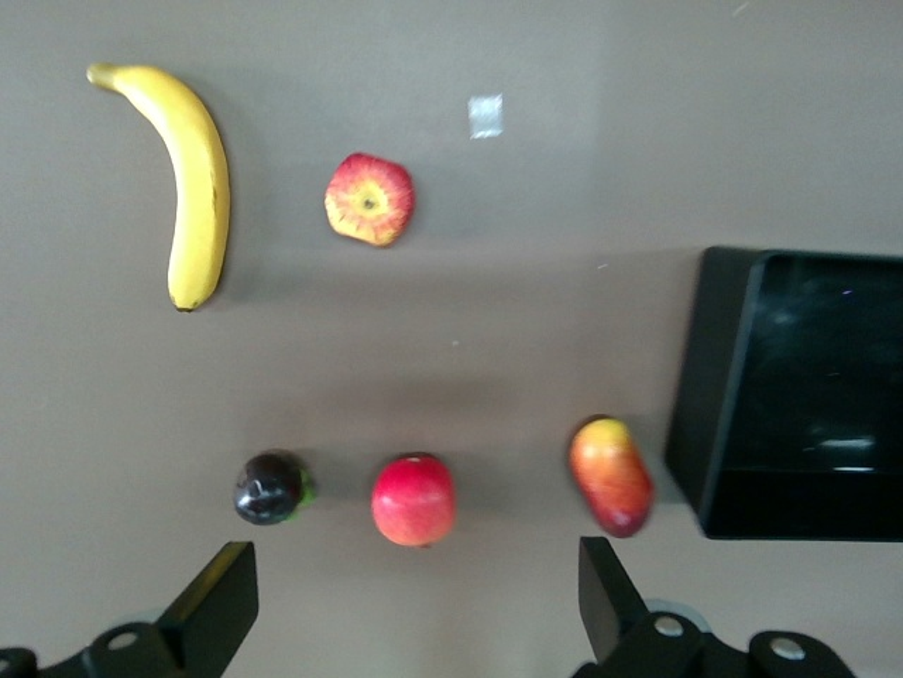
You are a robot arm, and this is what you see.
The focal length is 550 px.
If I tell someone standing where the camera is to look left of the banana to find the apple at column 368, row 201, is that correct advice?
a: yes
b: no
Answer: b
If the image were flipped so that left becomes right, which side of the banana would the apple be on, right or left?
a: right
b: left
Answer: b
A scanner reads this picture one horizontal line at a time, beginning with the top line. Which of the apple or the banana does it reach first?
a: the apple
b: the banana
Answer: b
